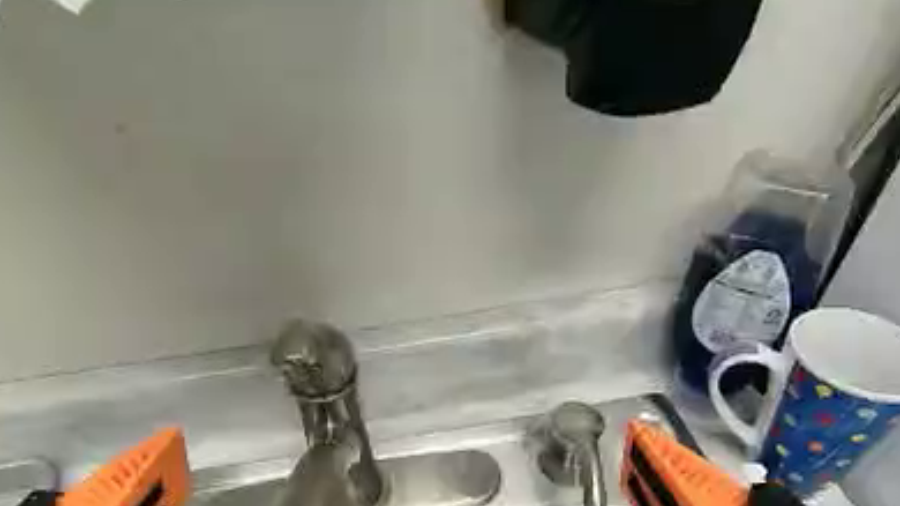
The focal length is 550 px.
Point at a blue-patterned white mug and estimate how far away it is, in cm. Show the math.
Position in the image: (852, 370)
Opposite edges: (748, 444), (892, 324)
Apparent size = sqrt((892 - 748)**2 + (444 - 324)**2) = 187 px
Physical size ~ 13.5 cm
Depth = focal length * physical size / apparent size = 550 * 13.5 / 187 = 39.7 cm
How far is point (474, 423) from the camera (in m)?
0.532
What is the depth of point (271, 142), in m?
0.371
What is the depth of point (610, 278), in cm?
50.7
